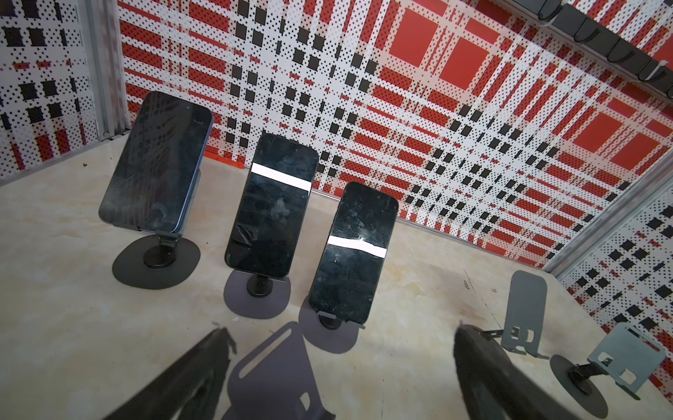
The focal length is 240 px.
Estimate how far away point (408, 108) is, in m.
0.52
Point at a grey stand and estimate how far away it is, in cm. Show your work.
Position in the image: (256, 299)
Endpoints: (223, 291), (289, 300)
Apparent size = √((289 − 223)² + (300 − 291)²) = 67 px
True size ≈ 8.2 cm
Depth = focal length × true size / apparent size = 240 × 8.2 / 67 = 29.4 cm
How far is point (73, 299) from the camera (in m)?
0.23
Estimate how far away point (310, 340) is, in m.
0.29
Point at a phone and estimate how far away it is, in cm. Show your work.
Position in the image: (274, 200)
Endpoints: (241, 198), (303, 215)
Apparent size = √((303 − 241)² + (215 − 198)²) = 64 px
True size ≈ 7.1 cm
Depth = focal length × true size / apparent size = 240 × 7.1 / 64 = 26.6 cm
